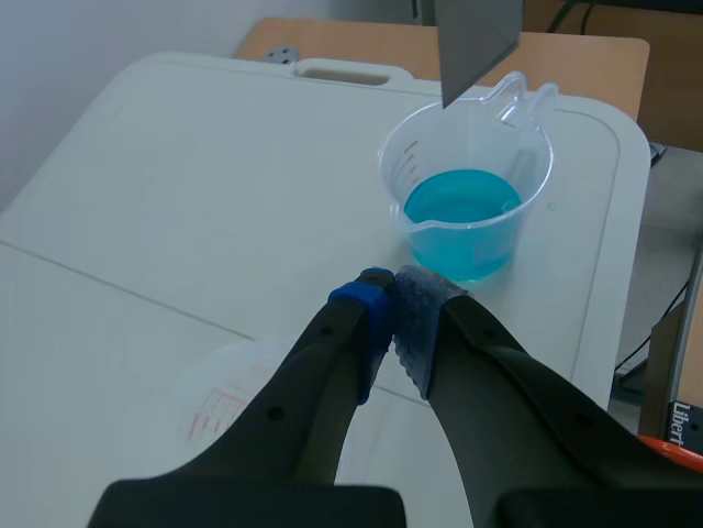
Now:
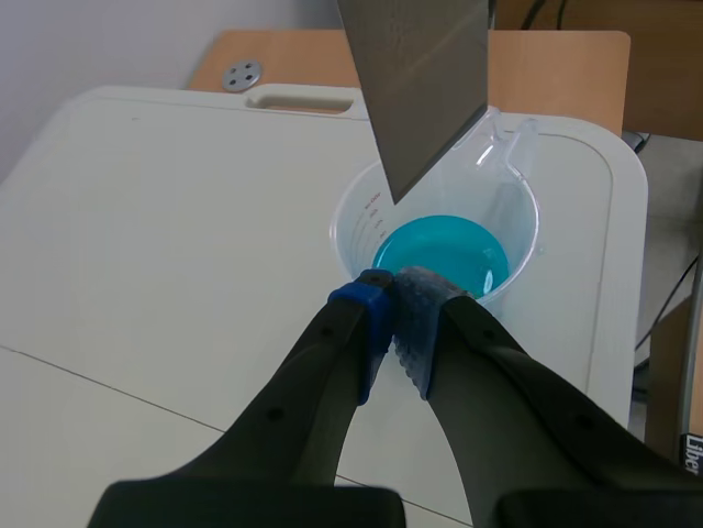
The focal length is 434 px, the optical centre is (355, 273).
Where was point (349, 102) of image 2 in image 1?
[387, 77]
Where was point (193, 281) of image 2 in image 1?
[239, 220]
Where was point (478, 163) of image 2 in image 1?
[503, 119]
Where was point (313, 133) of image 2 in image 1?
[354, 101]
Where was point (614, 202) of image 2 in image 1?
[620, 171]
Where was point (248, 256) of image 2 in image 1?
[290, 202]
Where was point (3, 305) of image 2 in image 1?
[65, 234]
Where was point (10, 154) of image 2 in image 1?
[66, 111]
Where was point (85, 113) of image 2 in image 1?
[142, 74]
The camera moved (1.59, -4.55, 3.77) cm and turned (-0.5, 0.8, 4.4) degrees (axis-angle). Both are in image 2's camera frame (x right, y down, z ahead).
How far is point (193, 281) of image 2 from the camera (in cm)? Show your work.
Match in image 1: (239, 220)
Lens distortion: small
Without the rotation = (239, 220) rotated by (0.5, -0.8, -4.4) degrees = (228, 225)
Shift in y = 225 - 281 = -56 px
Pixels from centre = 225 - 273 = -48 px
Depth = (focal length * move down - pixels from centre * move ahead) / shift = (434 * (-4.55) - (-48) * 3.77) / (-56) = (-1974.7 - (-180.96)) / (-56) = -1793.74 / (-56) = 32.0 cm
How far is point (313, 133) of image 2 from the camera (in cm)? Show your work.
Match in image 1: (354, 101)
Lens distortion: small
Without the rotation = (354, 101) rotated by (0.5, -0.8, -4.4) degrees = (335, 97)
Shift in y = 97 - 133 = -36 px
Pixels from centre = 97 - 273 = -176 px
Depth = (focal length * move down - pixels from centre * move ahead) / shift = (434 * (-4.55) - (-176) * 3.77) / (-36) = (-1974.7 - (-663.52)) / (-36) = -1311.18 / (-36) = 36.4 cm
